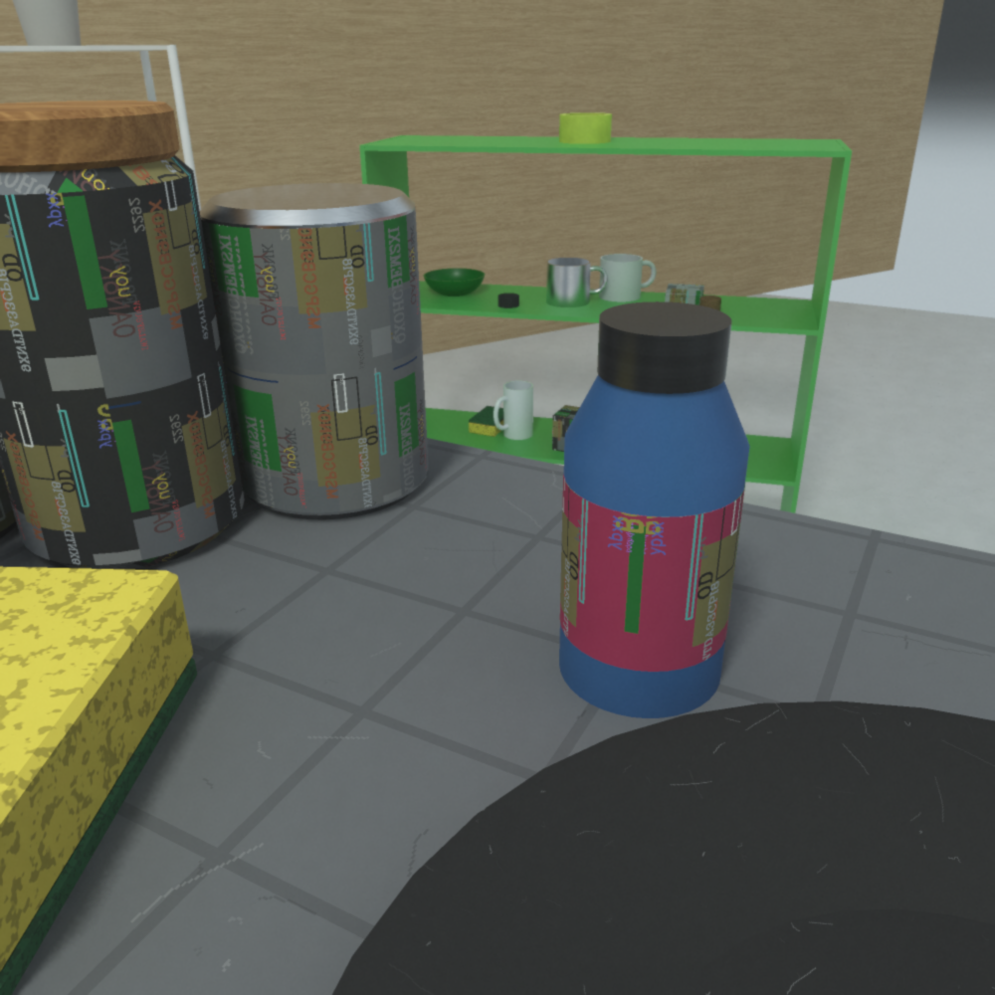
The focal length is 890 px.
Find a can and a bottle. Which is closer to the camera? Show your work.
Can: pixel (320, 344), depth ≈ 29.4 cm
Bottle: pixel (652, 513), depth ≈ 20.2 cm
Depths: 20.2 < 29.4
Closer: bottle
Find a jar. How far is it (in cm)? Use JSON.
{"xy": [108, 339], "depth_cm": 26.0}
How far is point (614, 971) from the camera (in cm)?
15.7
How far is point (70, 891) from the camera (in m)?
0.18
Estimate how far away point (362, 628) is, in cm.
26.5
